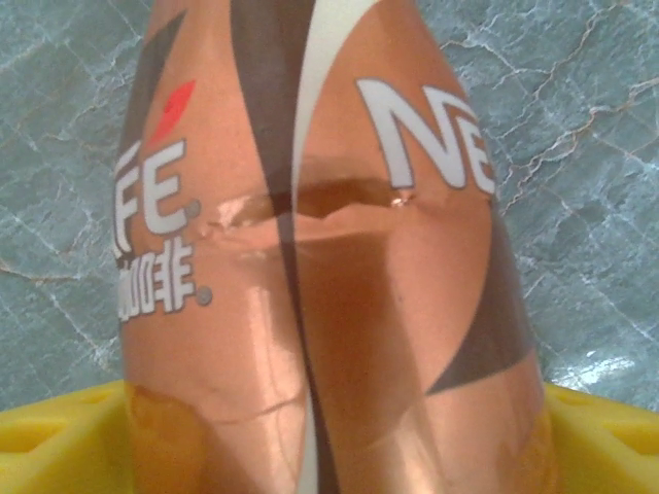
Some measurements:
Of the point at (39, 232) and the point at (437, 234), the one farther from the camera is the point at (39, 232).
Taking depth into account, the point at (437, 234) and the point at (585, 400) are 6.2cm apart.
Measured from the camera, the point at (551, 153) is 9.4cm away.
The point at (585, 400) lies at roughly 7.8cm from the camera.
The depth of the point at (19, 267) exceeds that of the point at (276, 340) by 6.3cm.
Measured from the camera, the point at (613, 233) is 9.3cm away.
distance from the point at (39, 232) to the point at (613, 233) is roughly 13.9cm
